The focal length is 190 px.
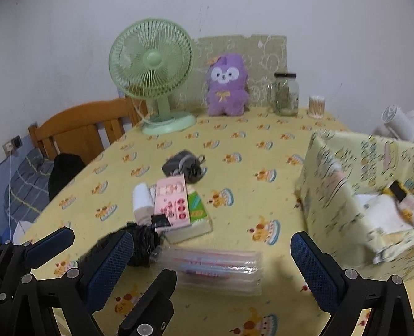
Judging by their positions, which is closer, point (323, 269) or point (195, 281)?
point (323, 269)

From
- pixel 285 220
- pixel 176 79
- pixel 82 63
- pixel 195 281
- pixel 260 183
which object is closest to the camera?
pixel 195 281

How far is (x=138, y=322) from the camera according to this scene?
2.40 inches

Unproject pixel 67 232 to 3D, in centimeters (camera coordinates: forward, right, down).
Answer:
(12.7, -12.2, 5.4)

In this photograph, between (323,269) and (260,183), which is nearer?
(323,269)

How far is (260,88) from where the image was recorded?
0.634 m

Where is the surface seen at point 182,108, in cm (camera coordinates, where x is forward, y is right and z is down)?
(72.0, -9.4, -23.7)

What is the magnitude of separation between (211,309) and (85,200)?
28.5cm

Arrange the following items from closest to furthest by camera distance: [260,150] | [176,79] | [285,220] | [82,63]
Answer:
1. [285,220]
2. [260,150]
3. [176,79]
4. [82,63]

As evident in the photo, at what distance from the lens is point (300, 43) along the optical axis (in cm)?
51.2

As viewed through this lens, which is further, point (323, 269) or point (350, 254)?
point (350, 254)

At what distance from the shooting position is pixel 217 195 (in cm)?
26.8

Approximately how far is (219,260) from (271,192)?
13.6 centimetres

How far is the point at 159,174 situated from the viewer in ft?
1.114

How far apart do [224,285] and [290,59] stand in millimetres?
698

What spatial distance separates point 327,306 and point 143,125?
2.094ft

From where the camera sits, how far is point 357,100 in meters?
0.556

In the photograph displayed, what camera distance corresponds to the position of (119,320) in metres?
0.120

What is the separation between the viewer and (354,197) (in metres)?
0.095

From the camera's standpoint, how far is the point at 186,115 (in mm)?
580

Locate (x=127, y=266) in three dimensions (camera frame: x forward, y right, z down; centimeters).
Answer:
(17.7, -8.8, 10.7)

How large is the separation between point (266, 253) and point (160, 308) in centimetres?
13.4

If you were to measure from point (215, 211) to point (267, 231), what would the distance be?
7.3 cm
